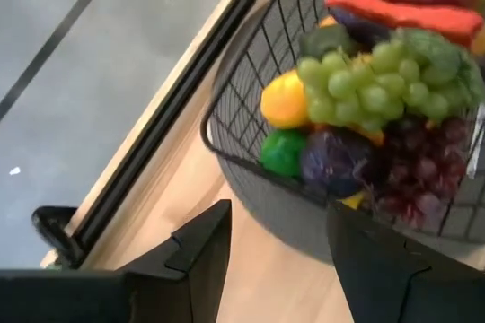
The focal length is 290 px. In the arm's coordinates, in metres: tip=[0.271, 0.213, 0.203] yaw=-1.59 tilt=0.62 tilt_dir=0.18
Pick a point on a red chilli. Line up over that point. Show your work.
Red chilli: at (414, 16)
Spot straight below the gripper: (296, 231)
Error right in the picture ~ 0.116 m
Error up in the picture ~ 0.190 m
Picture right, in the arm's axes = (cos(yaw), sin(yaw)) = (cos(-1.59), sin(-1.59)) = (-0.019, -1.000)
Picture up, in the arm's axes = (-sin(yaw), cos(yaw)) = (1.000, -0.019)
Move = error right * picture right + error up * picture up = 0.116 * (-0.019, -1.000) + 0.190 * (1.000, -0.019) = (0.188, -0.120) m
Target = tip + move = (0.271, 0.213) + (0.188, -0.120) = (0.459, 0.093) m
Distance to move = sqrt(0.188**2 + (-0.120)**2) = 0.223 m
Already lined up (within 0.02 m)? 0.223 >= 0.02, so no
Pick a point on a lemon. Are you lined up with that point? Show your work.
Lemon: at (282, 99)
Spot straight below the gripper: (296, 231)
Error right in the picture ~ -0.006 m
Error up in the picture ~ 0.110 m
Picture right, in the arm's axes = (cos(yaw), sin(yaw)) = (cos(-1.59), sin(-1.59)) = (-0.019, -1.000)
Picture up, in the arm's axes = (-sin(yaw), cos(yaw)) = (1.000, -0.019)
Move = error right * picture right + error up * picture up = -0.006 * (-0.019, -1.000) + 0.110 * (1.000, -0.019) = (0.110, 0.004) m
Target = tip + move = (0.271, 0.213) + (0.110, 0.004) = (0.381, 0.217) m
Distance to move = sqrt(0.110**2 + 0.004**2) = 0.110 m
Lined up (within 0.02 m)? 0.110 >= 0.02, so no
